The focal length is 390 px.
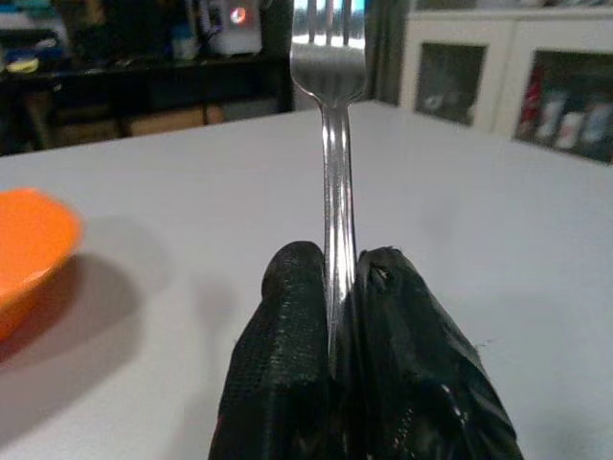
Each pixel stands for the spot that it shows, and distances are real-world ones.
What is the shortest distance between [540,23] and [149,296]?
0.961 metres

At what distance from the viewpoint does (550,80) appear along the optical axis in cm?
86.1

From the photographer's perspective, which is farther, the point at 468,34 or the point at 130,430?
the point at 468,34

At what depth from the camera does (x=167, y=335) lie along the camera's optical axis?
260 mm

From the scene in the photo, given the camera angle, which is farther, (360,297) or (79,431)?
(79,431)

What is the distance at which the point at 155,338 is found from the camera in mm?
258

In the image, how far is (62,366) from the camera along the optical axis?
23.9cm

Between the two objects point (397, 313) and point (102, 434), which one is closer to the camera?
point (397, 313)

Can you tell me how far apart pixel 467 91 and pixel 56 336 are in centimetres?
100.6

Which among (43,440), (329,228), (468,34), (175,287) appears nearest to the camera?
(329,228)

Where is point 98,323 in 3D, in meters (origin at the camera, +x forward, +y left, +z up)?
(0.267, 0.146, -0.065)

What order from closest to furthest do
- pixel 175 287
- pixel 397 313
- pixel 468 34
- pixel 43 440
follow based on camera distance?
1. pixel 397 313
2. pixel 43 440
3. pixel 175 287
4. pixel 468 34

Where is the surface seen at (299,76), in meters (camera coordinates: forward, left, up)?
(0.132, 0.003, 0.052)

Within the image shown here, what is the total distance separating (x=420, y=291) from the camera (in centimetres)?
7.2

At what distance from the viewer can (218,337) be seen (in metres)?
0.259

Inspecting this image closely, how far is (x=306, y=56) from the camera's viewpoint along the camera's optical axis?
0.131 meters

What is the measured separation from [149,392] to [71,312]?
0.098 meters

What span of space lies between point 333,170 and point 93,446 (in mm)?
195

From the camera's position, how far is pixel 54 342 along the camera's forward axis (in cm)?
25.5

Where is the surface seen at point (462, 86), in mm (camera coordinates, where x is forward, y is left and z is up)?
(983, -386, 361)

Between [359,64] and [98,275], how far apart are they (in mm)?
274

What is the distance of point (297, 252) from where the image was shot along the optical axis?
0.084 meters

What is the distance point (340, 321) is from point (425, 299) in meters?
0.022
